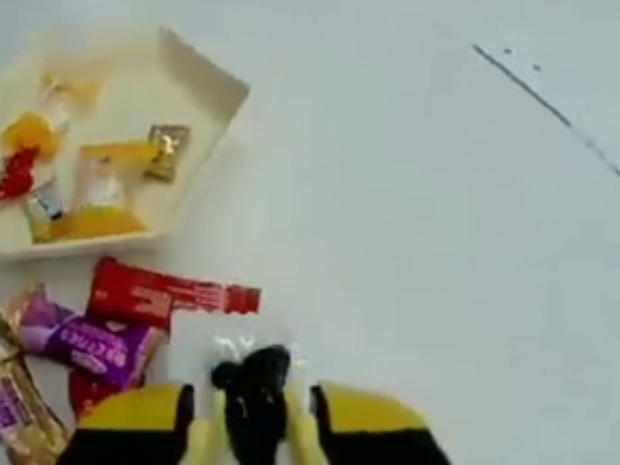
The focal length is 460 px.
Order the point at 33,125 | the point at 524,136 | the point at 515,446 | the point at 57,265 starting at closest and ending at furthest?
the point at 515,446 < the point at 57,265 < the point at 33,125 < the point at 524,136

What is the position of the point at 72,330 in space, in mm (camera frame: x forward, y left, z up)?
(183, 107, -47)

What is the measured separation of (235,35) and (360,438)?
1.198 feet

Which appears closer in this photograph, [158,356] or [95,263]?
[158,356]

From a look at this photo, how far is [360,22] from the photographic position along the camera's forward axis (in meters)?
0.399

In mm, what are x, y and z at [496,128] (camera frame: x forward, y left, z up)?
(326, -147, 78)

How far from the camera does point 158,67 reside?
319 mm

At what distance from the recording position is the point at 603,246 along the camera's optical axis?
26.8 centimetres

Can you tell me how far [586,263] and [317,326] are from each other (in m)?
0.183

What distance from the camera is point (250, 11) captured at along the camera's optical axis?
0.396 meters

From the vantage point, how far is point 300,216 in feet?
0.859

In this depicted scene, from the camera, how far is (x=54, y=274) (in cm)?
22.3

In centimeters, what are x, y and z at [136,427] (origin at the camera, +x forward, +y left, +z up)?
(8.0, 3.3, -4.0)

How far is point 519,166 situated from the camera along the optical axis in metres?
0.303

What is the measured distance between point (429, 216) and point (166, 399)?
210 mm

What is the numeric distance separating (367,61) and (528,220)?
187 millimetres

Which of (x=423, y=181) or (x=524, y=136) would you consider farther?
(x=524, y=136)

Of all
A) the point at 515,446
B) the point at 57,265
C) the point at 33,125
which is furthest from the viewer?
the point at 33,125

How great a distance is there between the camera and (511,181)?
29.3 cm

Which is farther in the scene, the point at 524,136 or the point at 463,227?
the point at 524,136

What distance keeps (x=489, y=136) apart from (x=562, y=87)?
0.138m

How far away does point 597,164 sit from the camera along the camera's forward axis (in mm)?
315

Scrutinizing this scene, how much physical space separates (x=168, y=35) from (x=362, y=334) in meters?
0.254
